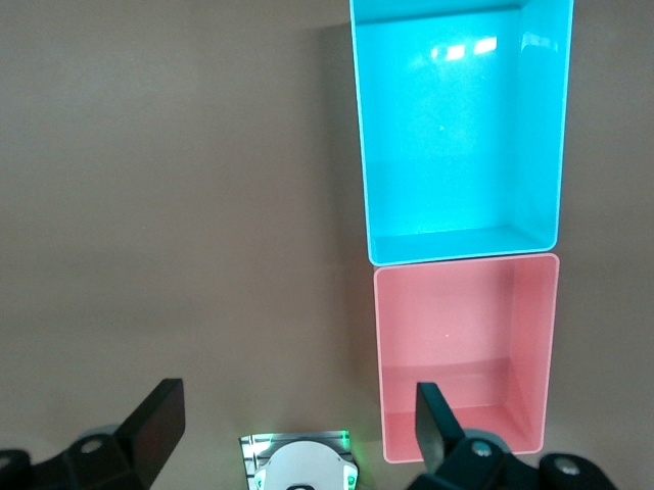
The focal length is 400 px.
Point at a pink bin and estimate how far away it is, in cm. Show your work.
Location: (465, 348)
Endpoints: (378, 364), (550, 354)
Size in pixels = sqrt((550 - 378)^2 + (364 - 354)^2) = 172 px
Real size ≈ 26.1 cm
Depth = focal length * real size / size in pixels = 400 * 26.1 / 172 = 60.7 cm
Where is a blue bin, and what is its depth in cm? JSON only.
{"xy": [460, 133], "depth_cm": 56.3}
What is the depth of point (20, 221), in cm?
59.6
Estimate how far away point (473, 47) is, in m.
0.531
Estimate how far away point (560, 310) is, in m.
0.639
